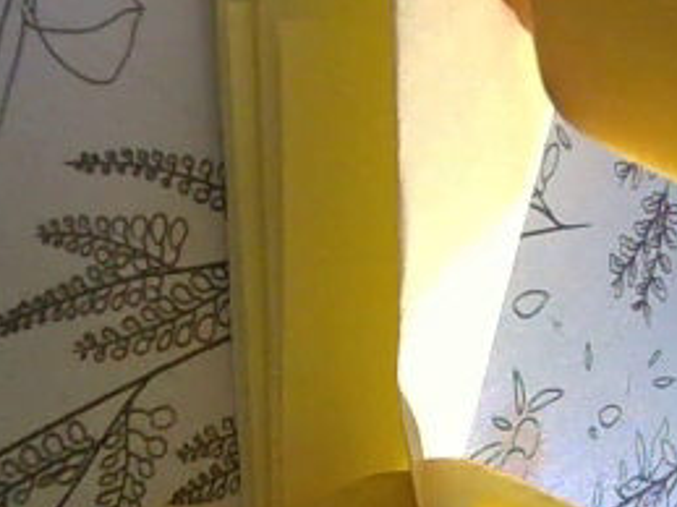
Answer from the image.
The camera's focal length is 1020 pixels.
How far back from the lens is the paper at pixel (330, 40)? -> about 87 millimeters
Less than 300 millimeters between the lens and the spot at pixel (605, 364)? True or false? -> true
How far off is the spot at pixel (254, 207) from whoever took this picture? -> about 89 millimeters
